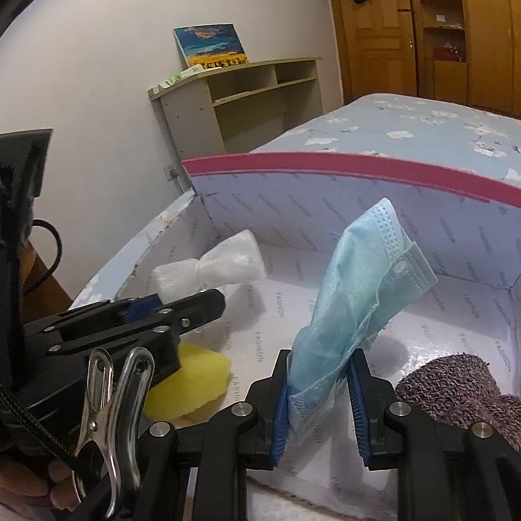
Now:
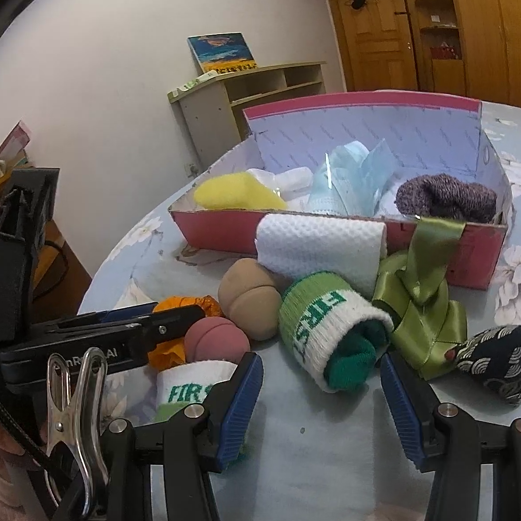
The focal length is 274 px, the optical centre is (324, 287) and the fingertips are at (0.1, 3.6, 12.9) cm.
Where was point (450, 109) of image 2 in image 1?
[505, 206]
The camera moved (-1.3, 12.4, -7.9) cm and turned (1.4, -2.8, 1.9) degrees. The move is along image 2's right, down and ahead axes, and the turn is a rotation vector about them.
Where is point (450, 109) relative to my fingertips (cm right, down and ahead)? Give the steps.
Same point in image 1: (505, 206)
Lens distortion: too large to triangulate
Depth by eye ≈ 20.0 cm
Right of the camera ≈ 12.1 cm
Down from the camera ≈ -17.1 cm
Offset = (right, down, depth) − fingertips = (12.1, -17.1, 20.0) − (0.1, 3.6, 12.9) = (12.0, -20.7, 7.1) cm
Would the fingertips close on that exact spot? no
